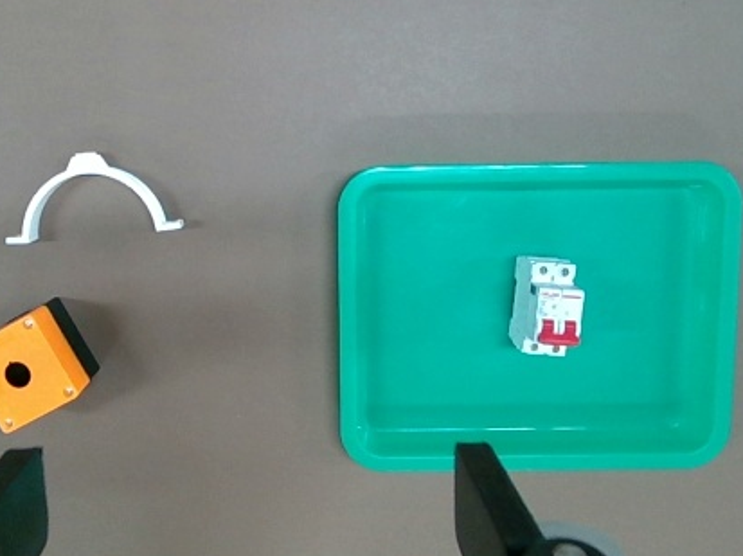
Not the length, the width: how wide is the green tray at <432, 236> in inches? -> 13.0
